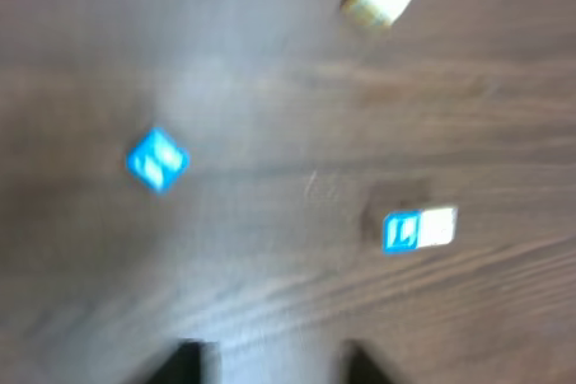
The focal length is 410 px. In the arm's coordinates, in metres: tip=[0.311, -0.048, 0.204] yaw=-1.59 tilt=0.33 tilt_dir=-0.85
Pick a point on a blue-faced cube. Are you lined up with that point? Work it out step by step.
Blue-faced cube: pixel (158, 158)
Going straight down, the gripper lands at: (184, 193)
Gap right in the image ~ -0.018 m
Gap up in the image ~ 0.029 m
Image right, in the arm's axes = (cos(yaw), sin(yaw)) = (cos(-1.59), sin(-1.59)) = (-0.019, -1.000)
Image up, in the arm's axes = (-sin(yaw), cos(yaw)) = (1.000, -0.019)
Move = gap right * image right + gap up * image up = -0.018 * (-0.019, -1.000) + 0.029 * (1.000, -0.019) = (0.029, 0.017) m
New position = tip + move = (0.311, -0.048) + (0.029, 0.017) = (0.340, -0.031) m
Distance to move = sqrt(0.029**2 + 0.017**2) = 0.034 m
Lined up (within 0.02 m)? 0.034 >= 0.02, so no
